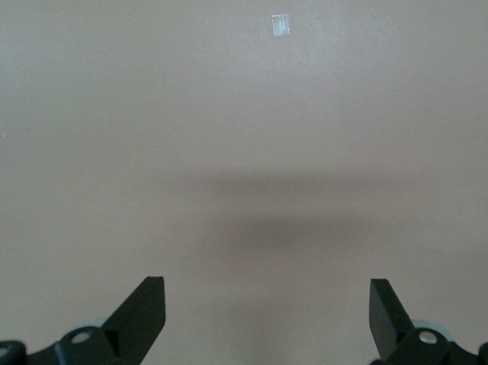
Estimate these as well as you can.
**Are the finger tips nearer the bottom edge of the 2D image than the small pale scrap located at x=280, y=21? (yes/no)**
yes

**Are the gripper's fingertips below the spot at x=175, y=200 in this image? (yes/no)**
yes

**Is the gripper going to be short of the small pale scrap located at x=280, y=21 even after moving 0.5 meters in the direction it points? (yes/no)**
no

